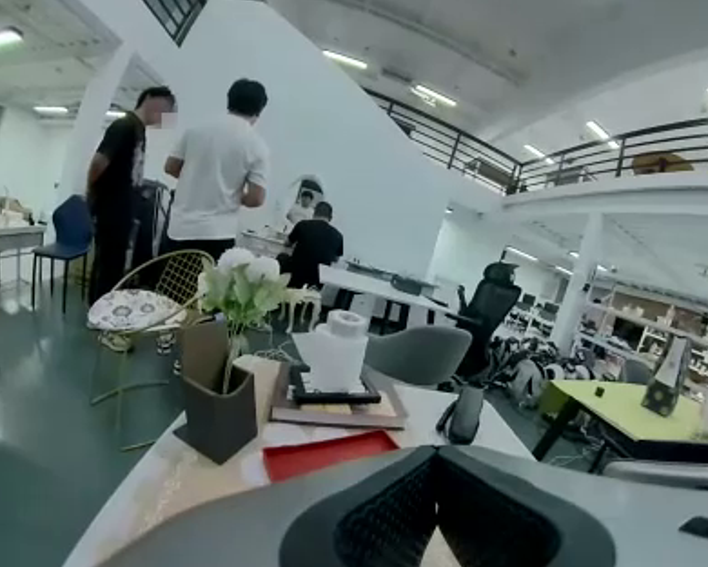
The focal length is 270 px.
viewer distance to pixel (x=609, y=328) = 2650 mm
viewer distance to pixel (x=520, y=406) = 1914 mm
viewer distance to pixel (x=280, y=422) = 414 mm
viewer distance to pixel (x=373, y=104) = 3071 mm
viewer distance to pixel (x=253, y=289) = 419 mm
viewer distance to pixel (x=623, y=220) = 2542 mm
